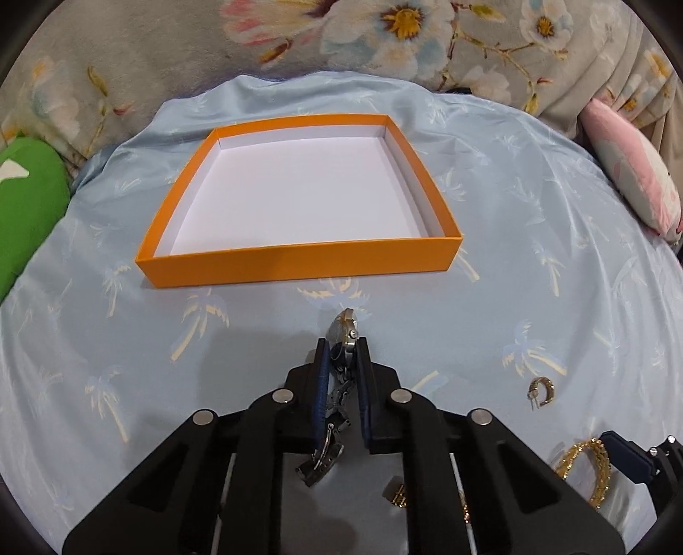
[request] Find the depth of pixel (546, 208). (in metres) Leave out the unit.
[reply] 0.218
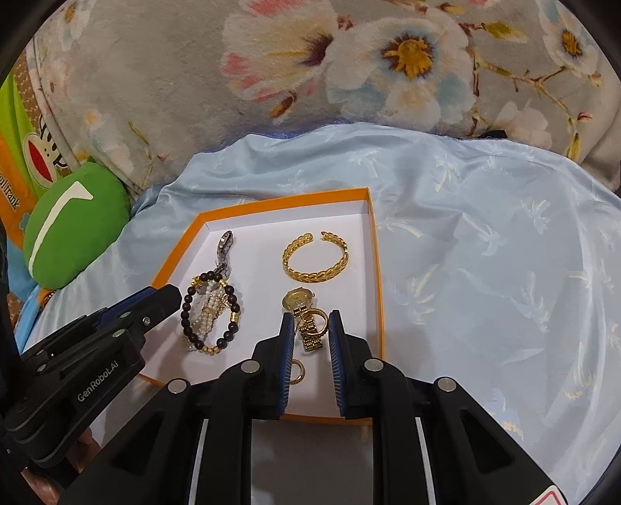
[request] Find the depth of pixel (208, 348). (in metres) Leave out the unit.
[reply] 0.166
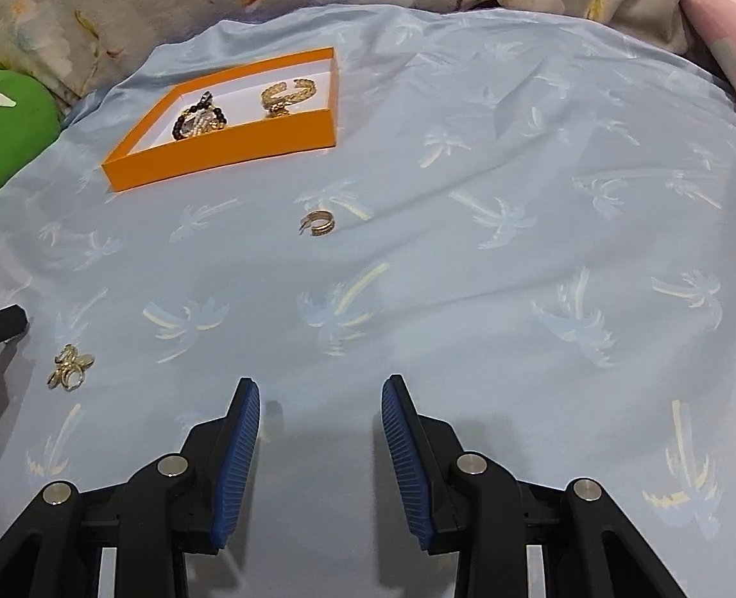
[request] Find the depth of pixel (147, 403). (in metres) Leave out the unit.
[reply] 0.150
